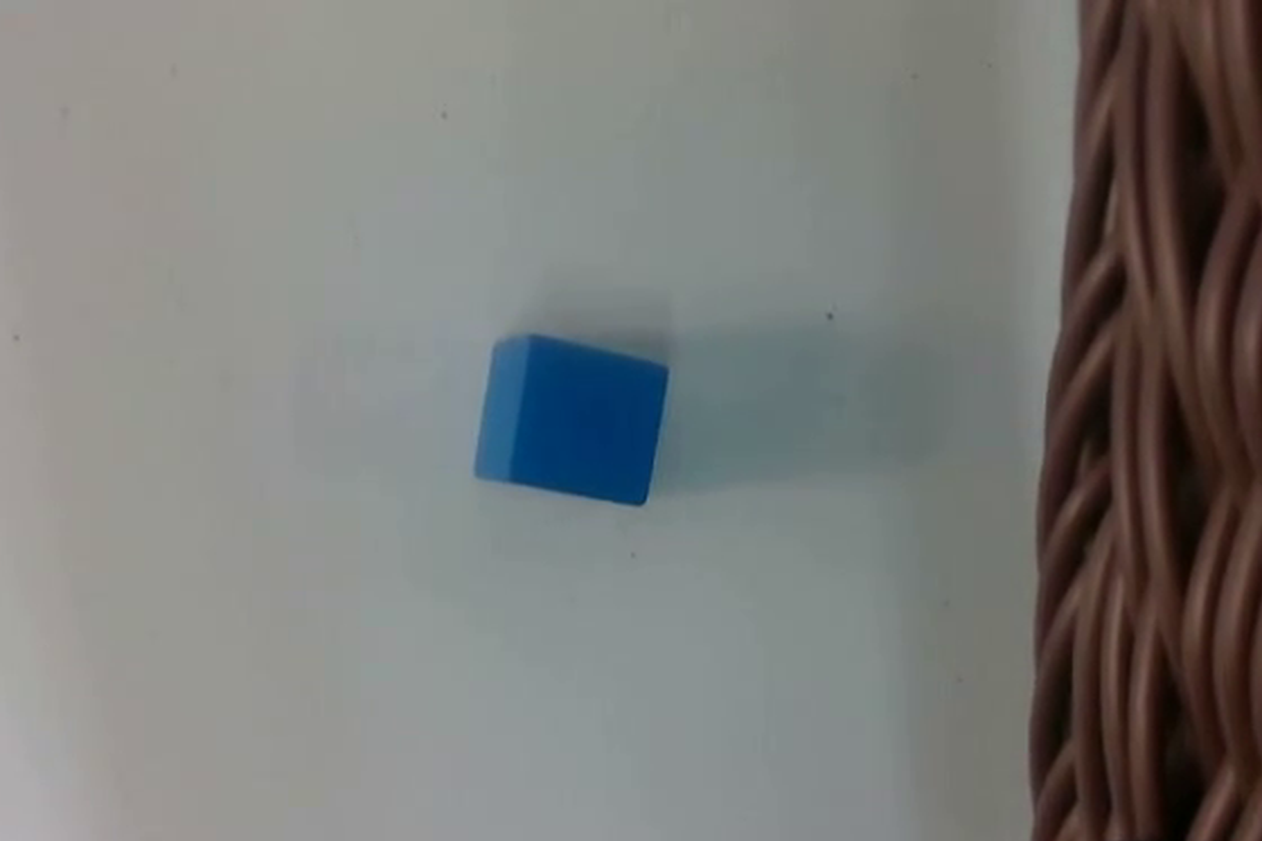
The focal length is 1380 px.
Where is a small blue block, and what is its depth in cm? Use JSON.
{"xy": [573, 418], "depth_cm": 26.7}
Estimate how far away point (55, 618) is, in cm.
26.2
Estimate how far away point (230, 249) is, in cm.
27.0
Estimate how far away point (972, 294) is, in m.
0.331
